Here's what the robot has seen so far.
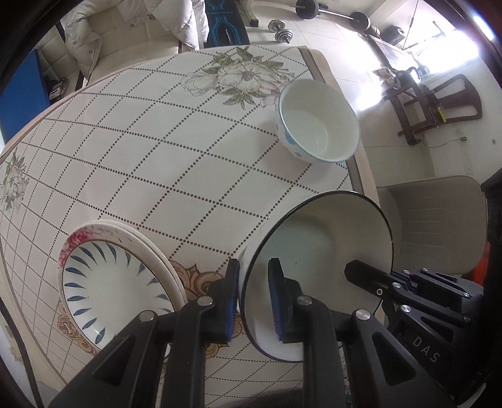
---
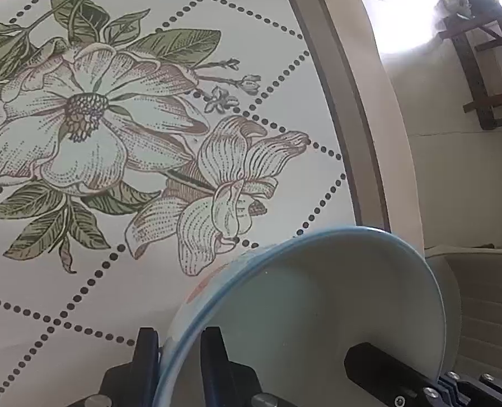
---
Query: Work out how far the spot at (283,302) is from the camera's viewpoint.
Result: Estimated at 158 millimeters.
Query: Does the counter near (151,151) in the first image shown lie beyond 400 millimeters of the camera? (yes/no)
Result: no
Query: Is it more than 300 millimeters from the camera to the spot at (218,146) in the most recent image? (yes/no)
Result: no
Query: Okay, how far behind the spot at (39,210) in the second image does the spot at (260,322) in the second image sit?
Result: The spot at (260,322) in the second image sits 31 millimeters further back.
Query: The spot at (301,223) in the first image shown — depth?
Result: About 137 millimeters.
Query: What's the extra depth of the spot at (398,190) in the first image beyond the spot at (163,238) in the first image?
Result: About 397 millimeters further away.
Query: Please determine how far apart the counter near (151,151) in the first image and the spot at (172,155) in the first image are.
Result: Just about 33 millimeters.
